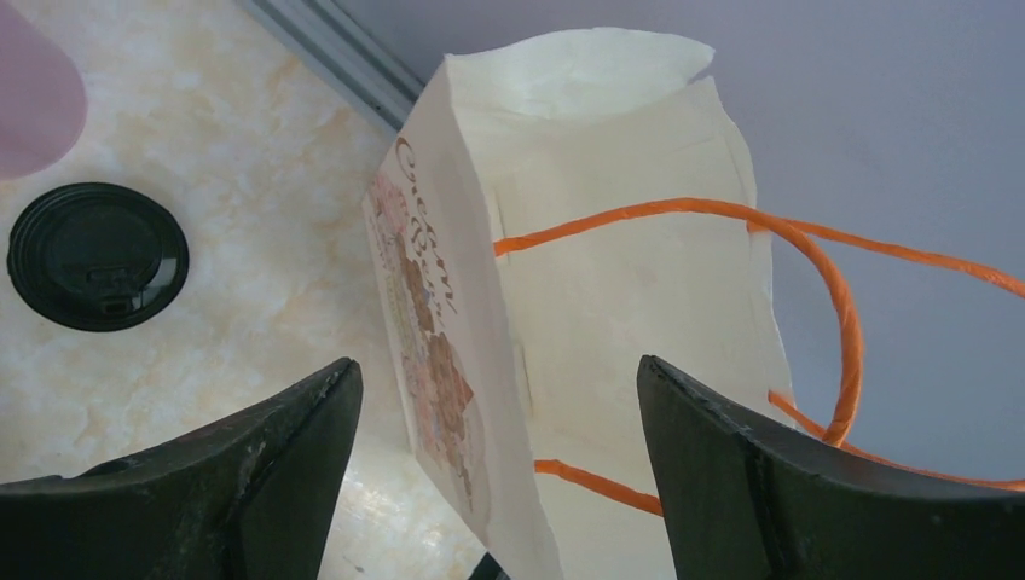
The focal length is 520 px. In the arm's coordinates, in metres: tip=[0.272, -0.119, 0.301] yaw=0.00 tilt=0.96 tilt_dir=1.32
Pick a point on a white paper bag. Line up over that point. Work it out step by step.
White paper bag: at (496, 377)
Going straight down, the gripper lands at: (386, 335)
Error right in the image ≈ 0.016 m
Error up in the image ≈ -0.010 m
Image right, in the arm's axes = (cos(yaw), sin(yaw)) = (cos(0.00), sin(0.00)) = (1.000, 0.000)
Image up, in the arm's axes = (-sin(yaw), cos(yaw)) = (0.000, 1.000)
Move = error right * image right + error up * image up = 0.016 * (1.000, 0.000) + (-0.010) * (0.000, 1.000) = (0.016, -0.010) m
Target = tip + move = (0.272, -0.119) + (0.016, -0.010) = (0.288, -0.129) m
Length of the move = sqrt(0.016^2 + (-0.010)^2) = 0.019 m
Lined up before the move (within 0.02 m)? 0.019 < 0.02, so yes
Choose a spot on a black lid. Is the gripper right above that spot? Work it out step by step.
Black lid: at (97, 256)
Going straight down, the gripper lands at: (386, 335)
Error right in the image ≈ -0.186 m
Error up in the image ≈ 0.051 m
Image right, in the arm's axes = (cos(yaw), sin(yaw)) = (cos(0.00), sin(0.00)) = (1.000, 0.000)
Image up, in the arm's axes = (-sin(yaw), cos(yaw)) = (0.000, 1.000)
Move = error right * image right + error up * image up = -0.186 * (1.000, 0.000) + 0.051 * (0.000, 1.000) = (-0.186, 0.051) m
Target = tip + move = (0.272, -0.119) + (-0.186, 0.051) = (0.086, -0.068) m
Length of the move = sqrt((-0.186)^2 + 0.051^2) = 0.193 m
Lined up (within 0.02 m)? 0.193 >= 0.02, so no
